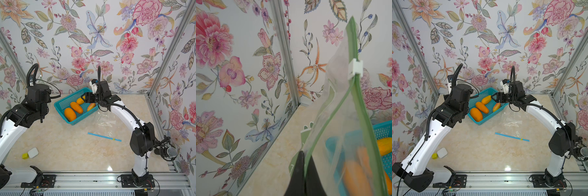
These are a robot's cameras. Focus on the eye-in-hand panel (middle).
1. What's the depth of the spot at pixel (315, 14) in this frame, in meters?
That's 0.396 m.
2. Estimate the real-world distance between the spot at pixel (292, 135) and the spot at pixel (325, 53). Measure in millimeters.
It comes to 416 mm.
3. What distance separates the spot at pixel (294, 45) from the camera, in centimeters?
I'd estimate 53.0 cm.
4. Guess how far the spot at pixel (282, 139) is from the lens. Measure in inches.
Roughly 23.4 in.
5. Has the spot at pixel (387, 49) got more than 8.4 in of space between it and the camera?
Yep
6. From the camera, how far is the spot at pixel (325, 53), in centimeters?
Close to 47.0 cm.
